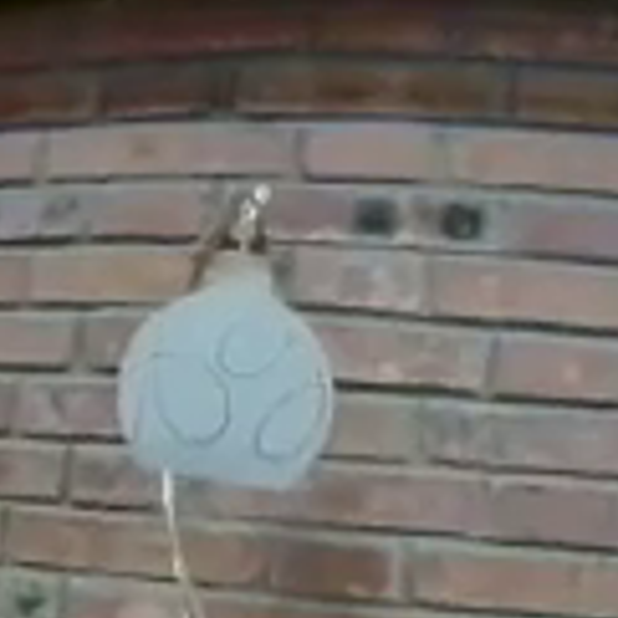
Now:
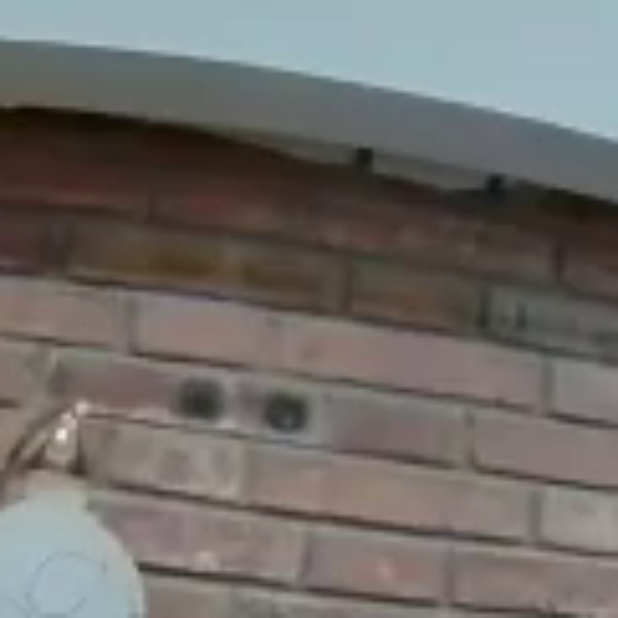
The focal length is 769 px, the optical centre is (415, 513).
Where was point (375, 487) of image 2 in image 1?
[557, 290]
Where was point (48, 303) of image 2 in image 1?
[220, 142]
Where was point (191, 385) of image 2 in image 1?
[365, 204]
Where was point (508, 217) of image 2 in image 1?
out of view
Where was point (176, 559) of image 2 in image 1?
[360, 373]
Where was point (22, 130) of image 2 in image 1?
out of view
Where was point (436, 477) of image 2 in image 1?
out of view
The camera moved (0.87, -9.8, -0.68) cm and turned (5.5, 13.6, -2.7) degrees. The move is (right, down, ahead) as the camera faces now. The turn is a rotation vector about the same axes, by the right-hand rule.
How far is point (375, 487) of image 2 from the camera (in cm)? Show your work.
In image 1: (557, 290)
Lens distortion: too large to triangulate
Depth by eye ≈ 63.5 cm
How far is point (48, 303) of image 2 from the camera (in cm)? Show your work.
In image 1: (220, 142)
Lens distortion: too large to triangulate
Depth by eye ≈ 59.4 cm
